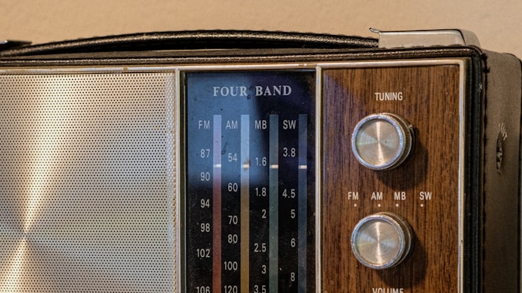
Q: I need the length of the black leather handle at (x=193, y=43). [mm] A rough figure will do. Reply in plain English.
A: Looks like 160 mm.
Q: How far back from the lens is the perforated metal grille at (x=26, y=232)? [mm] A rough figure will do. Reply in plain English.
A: Maybe 645 mm.
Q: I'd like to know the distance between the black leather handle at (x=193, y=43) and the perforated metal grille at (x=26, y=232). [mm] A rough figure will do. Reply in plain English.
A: Best guess: 108 mm.
